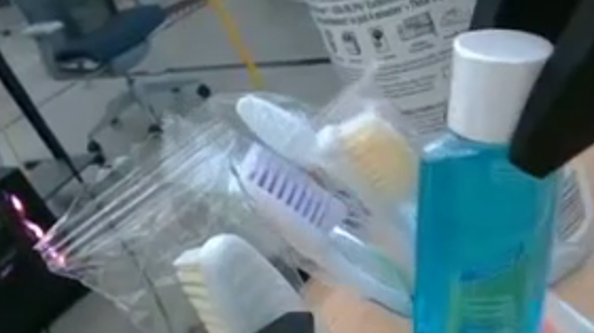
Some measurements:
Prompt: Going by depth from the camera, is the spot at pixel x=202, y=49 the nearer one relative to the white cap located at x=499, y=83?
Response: No

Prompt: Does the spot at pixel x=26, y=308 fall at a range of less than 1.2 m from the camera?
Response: No

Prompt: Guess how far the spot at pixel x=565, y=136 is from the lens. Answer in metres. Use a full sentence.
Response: The z-distance from the camera to the spot at pixel x=565, y=136 is 0.14 m.

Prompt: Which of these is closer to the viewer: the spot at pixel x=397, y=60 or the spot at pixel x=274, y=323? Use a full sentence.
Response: Of the spot at pixel x=397, y=60 and the spot at pixel x=274, y=323, the one in front from the camera's view is the spot at pixel x=274, y=323.

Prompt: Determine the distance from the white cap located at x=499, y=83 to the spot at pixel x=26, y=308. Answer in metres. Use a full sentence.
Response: The segment joining the white cap located at x=499, y=83 and the spot at pixel x=26, y=308 has a length of 2.40 m.

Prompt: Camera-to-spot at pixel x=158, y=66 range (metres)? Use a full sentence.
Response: By my estimate, the spot at pixel x=158, y=66 is 4.45 m from the camera.

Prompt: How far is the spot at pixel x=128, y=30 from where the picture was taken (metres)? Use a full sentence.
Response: The distance from the camera to the spot at pixel x=128, y=30 comes out to 3.44 m.

